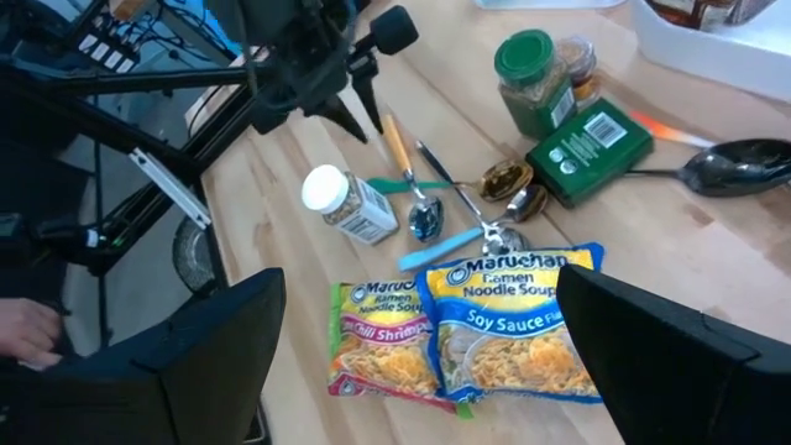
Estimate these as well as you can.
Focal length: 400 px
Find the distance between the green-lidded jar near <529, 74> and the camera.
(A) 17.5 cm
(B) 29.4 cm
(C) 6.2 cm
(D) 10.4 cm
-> B
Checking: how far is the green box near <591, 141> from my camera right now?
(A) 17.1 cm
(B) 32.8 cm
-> B
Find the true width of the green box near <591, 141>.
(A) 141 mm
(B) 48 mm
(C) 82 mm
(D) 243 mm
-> C
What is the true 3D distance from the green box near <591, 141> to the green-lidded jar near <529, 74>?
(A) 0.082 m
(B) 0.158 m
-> A
